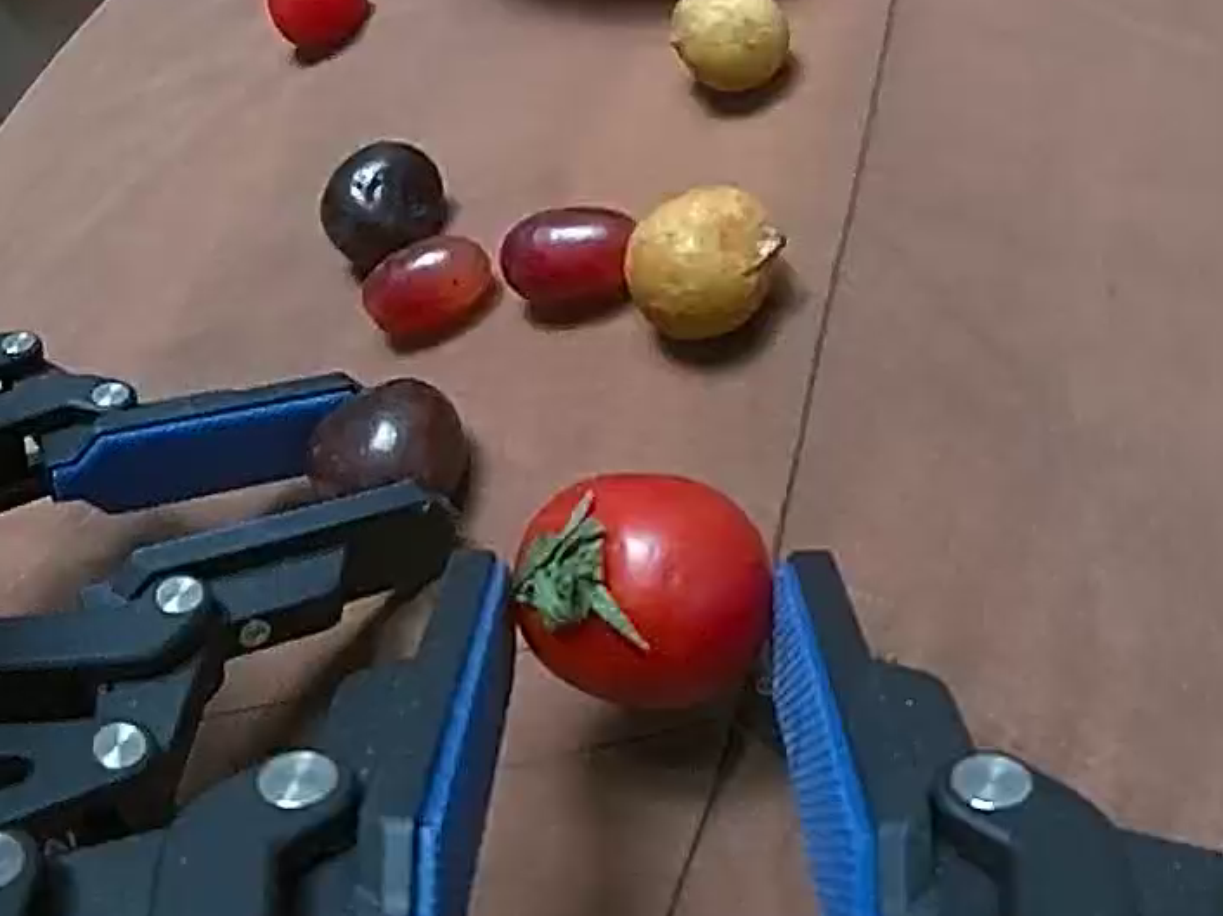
Operator: Starting a slow upward pan at the bottom of the picture, which would a viewer see before the other: the dark fruit at 388,194 or the red tomato at 648,553?
Robot: the red tomato
Operator: Which way in the image would the dark fruit at 388,194 need to slide to cover the small yellow fruit at 697,264, right or left?
Robot: right
Operator: If the picture were reflected across its vertical centre line, is the small yellow fruit at 697,264 then to the left or right of the dark fruit at 388,194?
Robot: left
Operator: Cutting away the image from the top down, is the red tomato at 648,553 gone before the small yellow fruit at 697,264?
Robot: no
